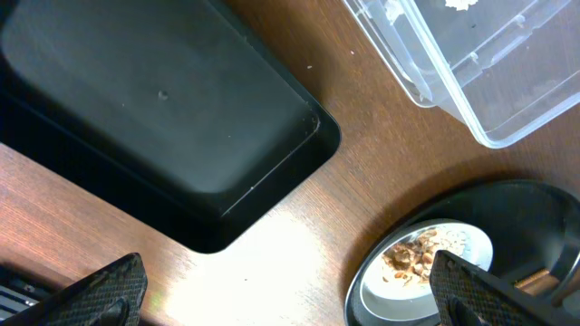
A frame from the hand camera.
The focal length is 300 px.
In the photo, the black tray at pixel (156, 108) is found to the left of the gripper.
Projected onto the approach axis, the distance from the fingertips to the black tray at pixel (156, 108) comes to 0.18 m.
